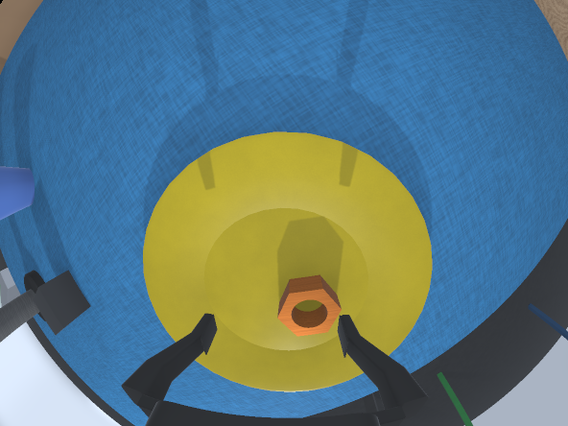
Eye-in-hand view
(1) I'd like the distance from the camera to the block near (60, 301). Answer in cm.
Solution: The camera is 14.7 centimetres from the block near (60, 301).
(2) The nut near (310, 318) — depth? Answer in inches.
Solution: It's roughly 6.1 inches from the lens.
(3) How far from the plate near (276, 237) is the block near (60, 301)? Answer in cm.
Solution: My estimate is 26.1 centimetres.
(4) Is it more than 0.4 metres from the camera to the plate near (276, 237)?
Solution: no
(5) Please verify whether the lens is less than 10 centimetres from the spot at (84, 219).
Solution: no
